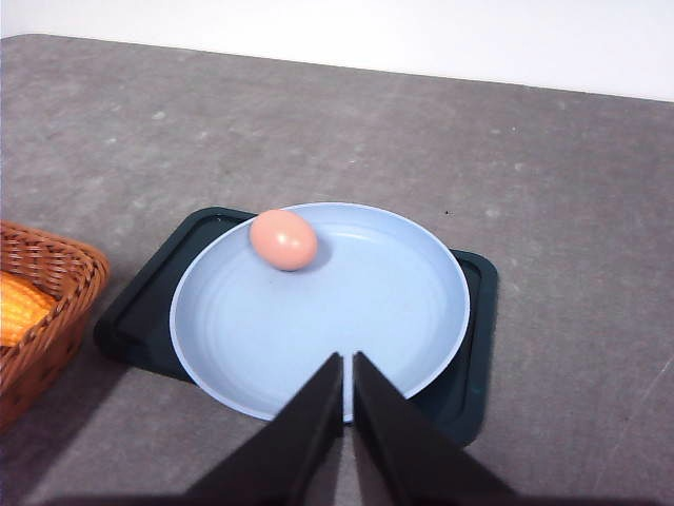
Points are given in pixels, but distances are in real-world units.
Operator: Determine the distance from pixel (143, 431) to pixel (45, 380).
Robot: 7.4 cm.
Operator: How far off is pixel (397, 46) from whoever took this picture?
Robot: 64.6 cm.
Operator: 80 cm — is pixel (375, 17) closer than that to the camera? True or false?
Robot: True.
